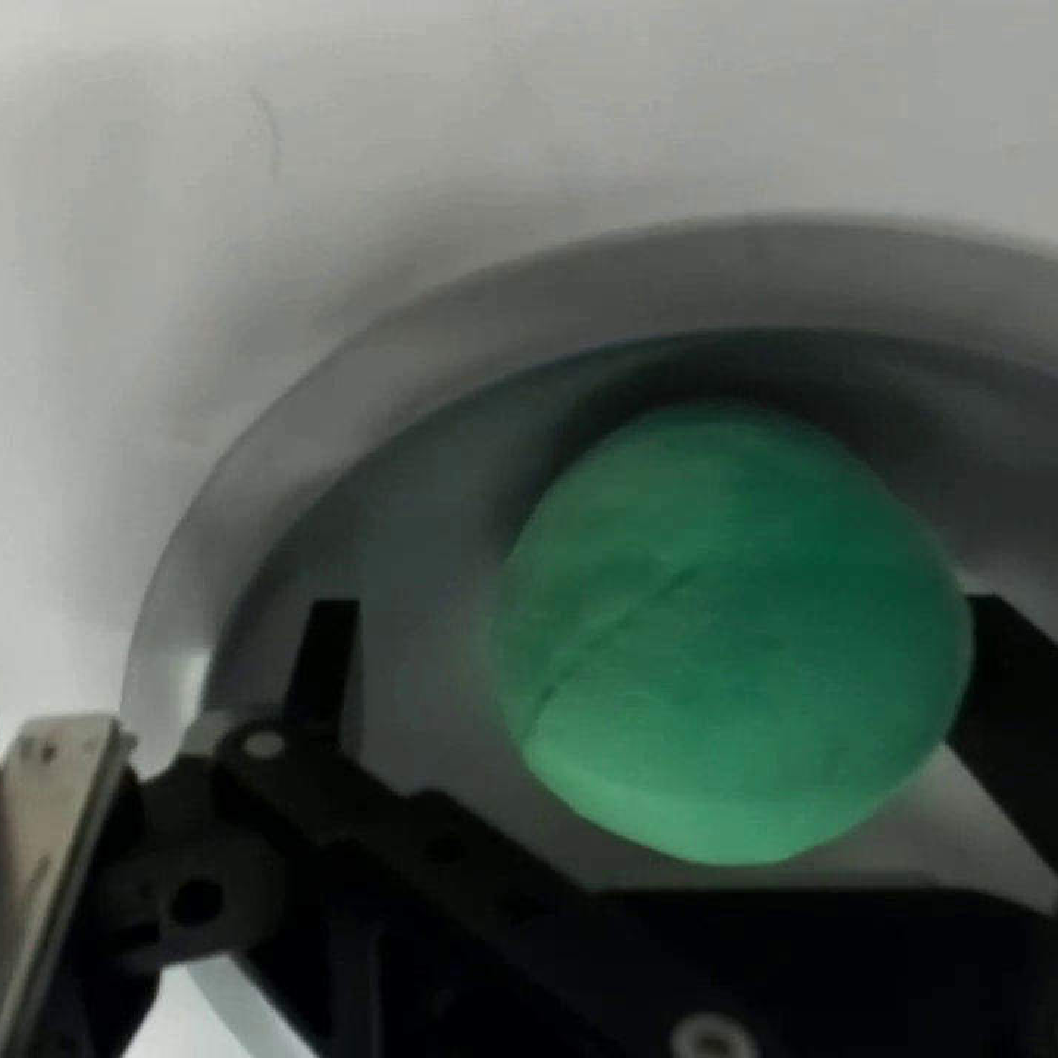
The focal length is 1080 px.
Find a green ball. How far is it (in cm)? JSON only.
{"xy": [732, 614], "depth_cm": 11.1}
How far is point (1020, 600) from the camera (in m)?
0.13
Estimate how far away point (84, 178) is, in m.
0.12
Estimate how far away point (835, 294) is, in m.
0.10
